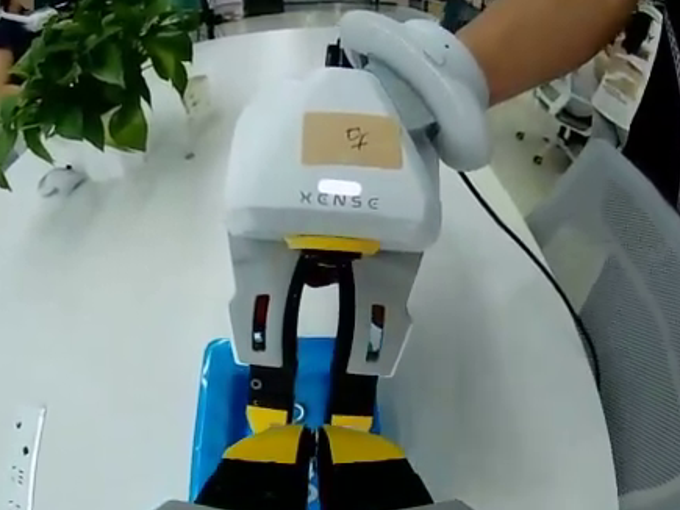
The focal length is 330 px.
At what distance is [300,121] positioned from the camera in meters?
0.081

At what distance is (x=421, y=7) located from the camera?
437.0 cm

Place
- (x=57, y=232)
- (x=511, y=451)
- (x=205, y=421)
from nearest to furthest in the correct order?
(x=205, y=421) → (x=511, y=451) → (x=57, y=232)

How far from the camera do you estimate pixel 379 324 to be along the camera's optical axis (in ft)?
0.501

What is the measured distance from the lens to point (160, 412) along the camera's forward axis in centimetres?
23.0

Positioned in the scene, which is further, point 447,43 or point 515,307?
point 515,307

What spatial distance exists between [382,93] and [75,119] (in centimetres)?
41.1

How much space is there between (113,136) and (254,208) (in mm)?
425

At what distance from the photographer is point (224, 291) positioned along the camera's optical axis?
318 mm

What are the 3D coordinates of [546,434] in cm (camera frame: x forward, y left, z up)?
(22.2, -19.1, -15.5)

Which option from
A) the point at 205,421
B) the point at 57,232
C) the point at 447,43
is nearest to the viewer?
the point at 447,43

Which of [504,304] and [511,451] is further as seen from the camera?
[504,304]

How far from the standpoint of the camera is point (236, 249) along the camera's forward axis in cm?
14.5

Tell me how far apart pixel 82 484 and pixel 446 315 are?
38.4 cm

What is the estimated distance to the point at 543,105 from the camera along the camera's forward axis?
1664 millimetres

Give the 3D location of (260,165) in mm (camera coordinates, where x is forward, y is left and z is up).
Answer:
(80, 20, 23)

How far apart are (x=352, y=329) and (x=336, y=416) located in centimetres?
4.6

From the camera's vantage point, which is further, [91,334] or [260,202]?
[91,334]

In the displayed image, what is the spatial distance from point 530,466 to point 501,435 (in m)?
0.044

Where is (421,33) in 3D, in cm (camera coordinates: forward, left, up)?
(7.6, -2.4, 6.3)

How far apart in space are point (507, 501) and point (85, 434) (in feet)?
1.235

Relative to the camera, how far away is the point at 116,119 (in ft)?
1.142

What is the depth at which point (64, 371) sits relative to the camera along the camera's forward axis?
0.240m
